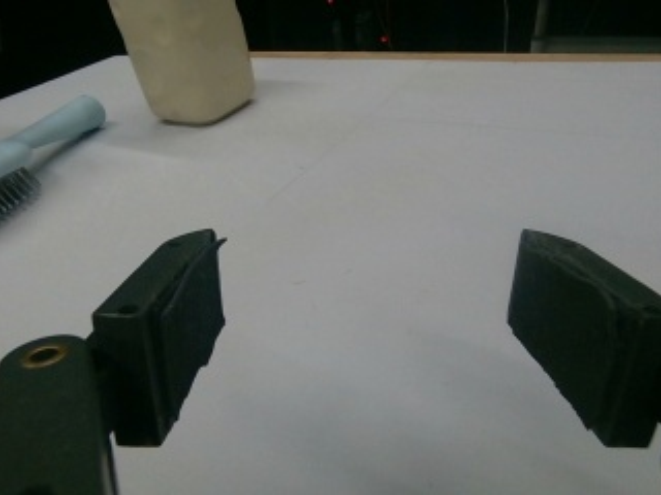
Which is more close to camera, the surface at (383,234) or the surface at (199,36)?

the surface at (383,234)

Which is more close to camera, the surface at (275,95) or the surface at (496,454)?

the surface at (496,454)

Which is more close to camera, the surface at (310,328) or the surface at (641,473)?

the surface at (641,473)

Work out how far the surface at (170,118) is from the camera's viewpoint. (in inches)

~15.5 inches

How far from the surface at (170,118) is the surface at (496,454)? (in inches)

~14.5 inches

